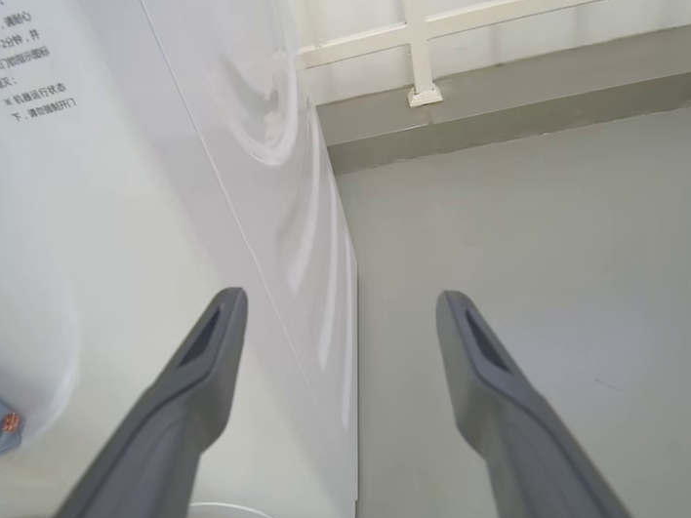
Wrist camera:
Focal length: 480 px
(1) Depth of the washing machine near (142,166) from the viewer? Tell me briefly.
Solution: About 19.7 cm from the camera.
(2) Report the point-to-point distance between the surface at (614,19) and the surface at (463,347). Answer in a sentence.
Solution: They're about 119.0 cm apart.
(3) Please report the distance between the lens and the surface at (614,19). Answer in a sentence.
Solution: That's 99.5 cm.
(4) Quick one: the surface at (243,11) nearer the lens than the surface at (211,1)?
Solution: nope
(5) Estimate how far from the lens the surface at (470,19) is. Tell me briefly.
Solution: Approximately 89.7 cm.
